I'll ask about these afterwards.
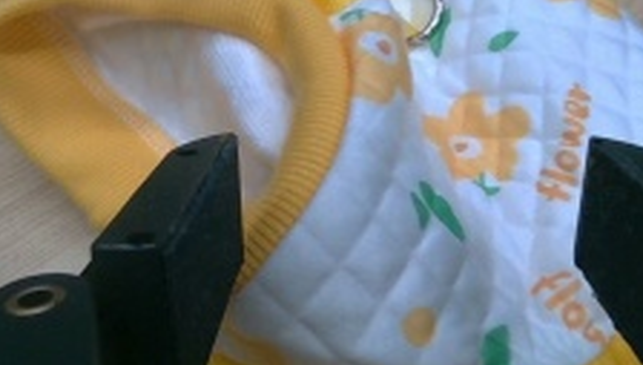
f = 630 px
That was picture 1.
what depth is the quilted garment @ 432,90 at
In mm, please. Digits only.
168
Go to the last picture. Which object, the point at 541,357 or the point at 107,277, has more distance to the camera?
point at 541,357
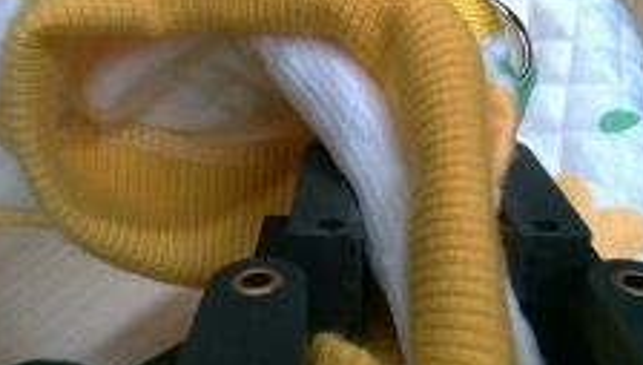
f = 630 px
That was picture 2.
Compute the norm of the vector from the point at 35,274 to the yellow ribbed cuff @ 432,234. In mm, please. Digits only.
222
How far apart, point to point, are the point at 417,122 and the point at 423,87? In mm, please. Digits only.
4
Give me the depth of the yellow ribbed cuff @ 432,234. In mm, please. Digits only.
74
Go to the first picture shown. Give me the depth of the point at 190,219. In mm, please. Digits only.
74
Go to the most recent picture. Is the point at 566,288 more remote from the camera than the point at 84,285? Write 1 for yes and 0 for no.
0
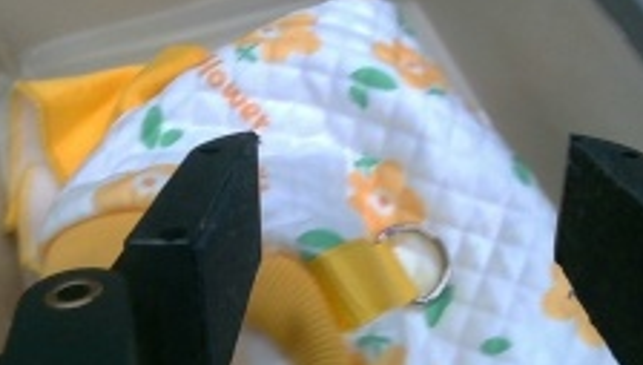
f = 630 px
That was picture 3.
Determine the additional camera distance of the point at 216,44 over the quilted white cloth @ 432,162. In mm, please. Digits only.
57
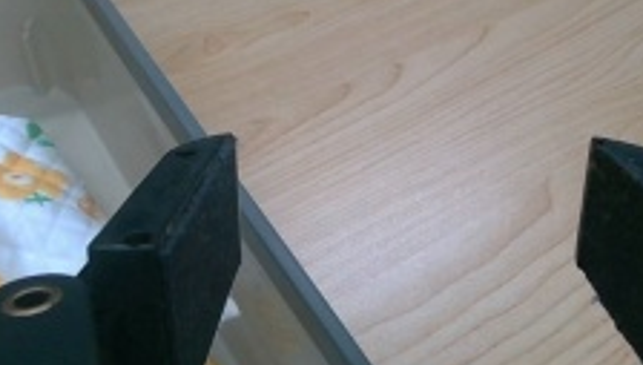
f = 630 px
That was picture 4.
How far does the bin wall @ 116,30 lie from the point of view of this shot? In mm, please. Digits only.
194
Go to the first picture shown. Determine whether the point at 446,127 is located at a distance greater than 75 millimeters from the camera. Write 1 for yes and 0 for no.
1
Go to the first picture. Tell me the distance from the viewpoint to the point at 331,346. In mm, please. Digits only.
108
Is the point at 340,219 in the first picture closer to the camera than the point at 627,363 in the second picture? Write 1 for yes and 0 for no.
0
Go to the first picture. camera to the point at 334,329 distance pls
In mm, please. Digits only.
107
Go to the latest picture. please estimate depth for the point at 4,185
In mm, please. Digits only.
208
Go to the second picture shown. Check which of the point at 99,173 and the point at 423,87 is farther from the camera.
point at 99,173
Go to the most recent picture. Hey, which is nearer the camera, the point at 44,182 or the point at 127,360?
point at 127,360
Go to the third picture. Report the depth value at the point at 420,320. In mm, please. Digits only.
186
